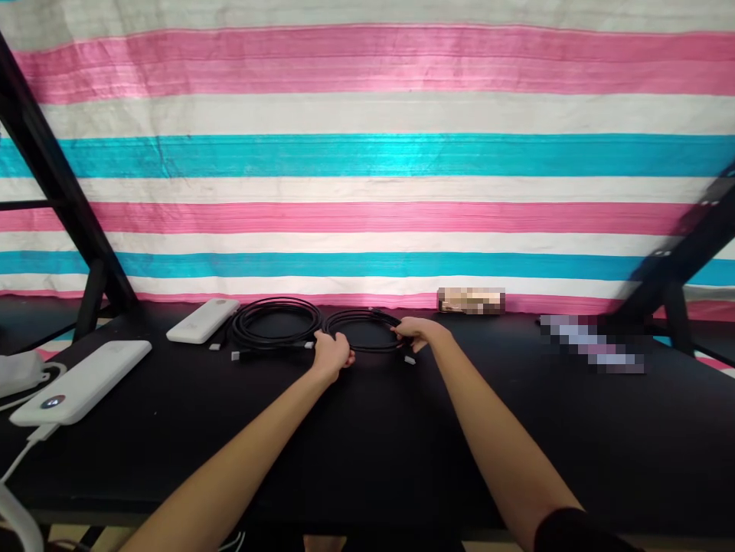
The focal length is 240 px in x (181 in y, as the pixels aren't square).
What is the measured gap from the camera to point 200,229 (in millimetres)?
407

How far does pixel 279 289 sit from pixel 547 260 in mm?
577

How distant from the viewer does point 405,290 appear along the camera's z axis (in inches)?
22.12

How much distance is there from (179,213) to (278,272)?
229mm

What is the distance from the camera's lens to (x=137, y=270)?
44.4 cm

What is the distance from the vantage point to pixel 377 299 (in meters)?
0.559

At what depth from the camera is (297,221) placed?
43.3cm

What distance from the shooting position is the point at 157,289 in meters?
0.467

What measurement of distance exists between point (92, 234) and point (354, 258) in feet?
1.630

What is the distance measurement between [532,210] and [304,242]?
0.428 meters

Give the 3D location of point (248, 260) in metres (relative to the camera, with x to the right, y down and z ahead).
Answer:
(-0.246, -0.042, 0.463)

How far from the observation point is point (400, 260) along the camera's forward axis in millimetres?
518

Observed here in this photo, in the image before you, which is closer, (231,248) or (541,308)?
(231,248)

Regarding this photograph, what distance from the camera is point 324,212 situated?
1.412 ft

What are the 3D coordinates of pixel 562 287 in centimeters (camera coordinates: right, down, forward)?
(42.2, 3.3, 60.7)

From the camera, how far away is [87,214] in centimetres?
35.0

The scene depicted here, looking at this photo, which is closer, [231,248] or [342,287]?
[231,248]

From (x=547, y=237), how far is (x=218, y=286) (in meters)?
0.694

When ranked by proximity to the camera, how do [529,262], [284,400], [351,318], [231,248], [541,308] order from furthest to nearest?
[541,308] → [529,262] → [351,318] → [231,248] → [284,400]

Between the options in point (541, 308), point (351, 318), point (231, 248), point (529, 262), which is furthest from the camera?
point (541, 308)

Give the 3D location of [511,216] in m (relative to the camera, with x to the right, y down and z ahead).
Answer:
(0.260, -0.146, 0.490)

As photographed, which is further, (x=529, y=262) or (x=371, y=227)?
(x=529, y=262)

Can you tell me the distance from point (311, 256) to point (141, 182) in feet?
1.119
